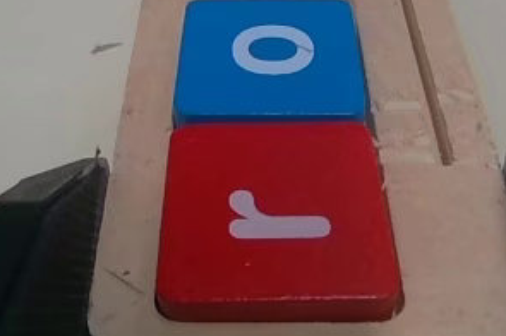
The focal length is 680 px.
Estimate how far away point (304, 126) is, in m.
0.099
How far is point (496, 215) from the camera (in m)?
0.093
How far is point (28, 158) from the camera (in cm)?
12.0
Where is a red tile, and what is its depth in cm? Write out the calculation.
Location: (275, 208)
Edges: (162, 222), (388, 222)
Span in the image = 388 - 162 = 226 px
True span ≈ 2.9 cm
Depth = focal length * true span / span in the image = 680 * 2.9 / 226 = 8.7 cm
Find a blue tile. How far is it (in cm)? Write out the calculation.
Location: (263, 59)
Edges: (179, 62), (361, 56)
Span in the image = sqrt((361 - 179)^2 + (62 - 56)^2) = 182 px
True span ≈ 2.9 cm
Depth = focal length * true span / span in the image = 680 * 2.9 / 182 = 10.8 cm
